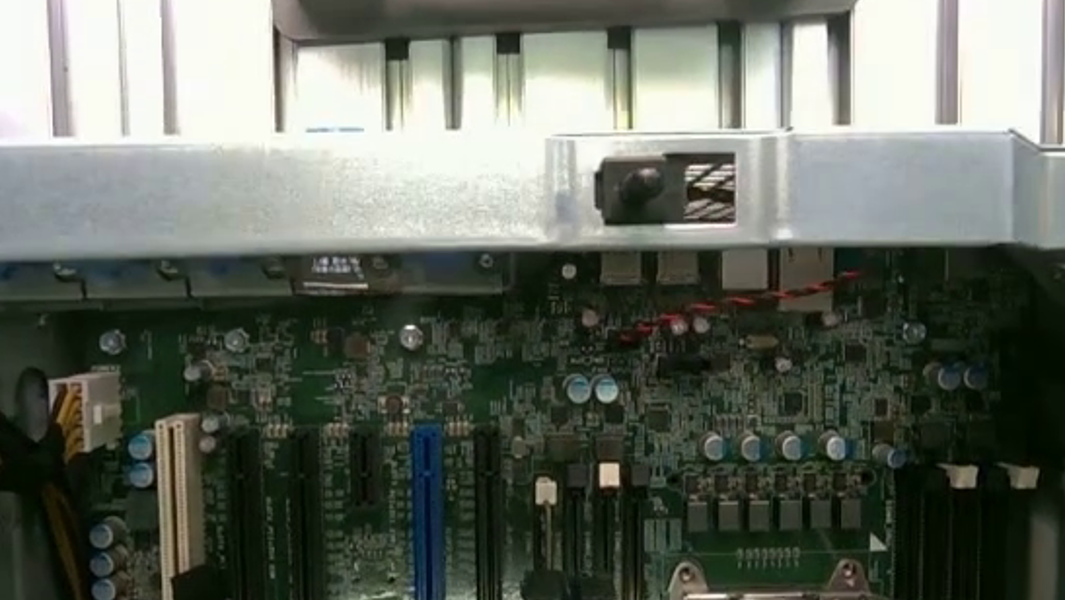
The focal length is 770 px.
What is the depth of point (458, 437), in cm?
25.9
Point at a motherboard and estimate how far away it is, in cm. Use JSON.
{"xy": [427, 431], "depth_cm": 24.9}
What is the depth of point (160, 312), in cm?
25.5
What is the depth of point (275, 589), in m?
0.26
